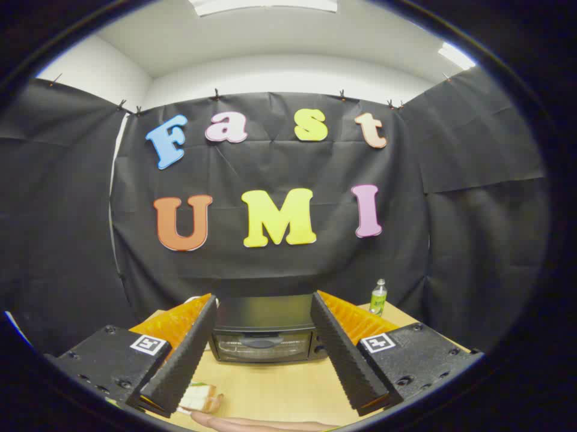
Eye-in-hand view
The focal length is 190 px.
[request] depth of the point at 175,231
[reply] 80.5 cm.
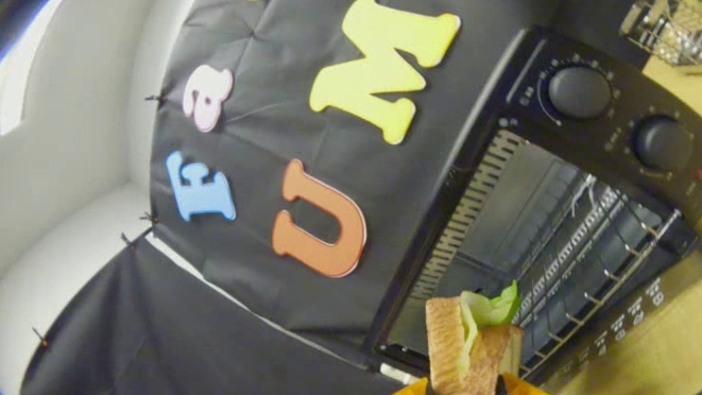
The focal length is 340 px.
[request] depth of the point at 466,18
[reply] 59.1 cm.
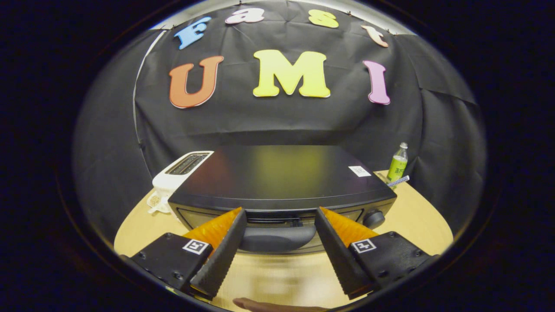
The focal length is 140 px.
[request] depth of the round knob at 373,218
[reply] 14.4 cm.
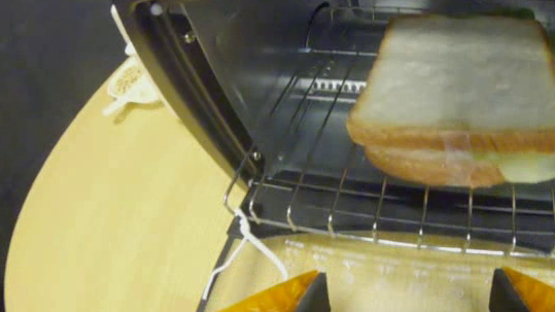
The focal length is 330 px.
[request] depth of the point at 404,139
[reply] 12.8 cm.
